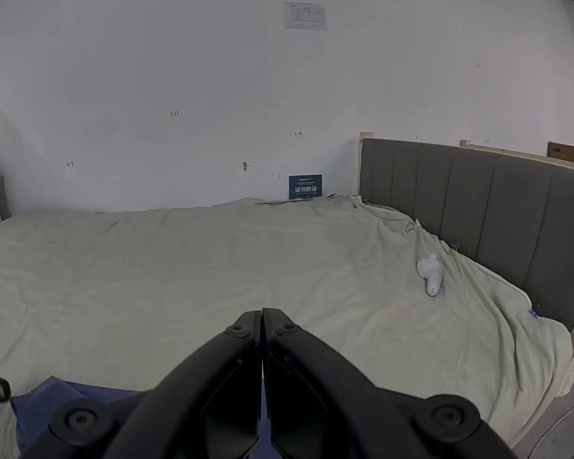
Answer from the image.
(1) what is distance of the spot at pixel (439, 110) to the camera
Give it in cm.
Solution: 132.3 centimetres
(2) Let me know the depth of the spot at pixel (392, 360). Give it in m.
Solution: 0.374 metres
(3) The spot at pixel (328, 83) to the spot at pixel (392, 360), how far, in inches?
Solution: 48.4 inches
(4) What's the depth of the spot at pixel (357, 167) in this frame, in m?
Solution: 1.311 metres
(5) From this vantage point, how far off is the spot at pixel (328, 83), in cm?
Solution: 115.8 centimetres
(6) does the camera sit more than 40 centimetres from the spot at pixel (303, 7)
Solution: yes
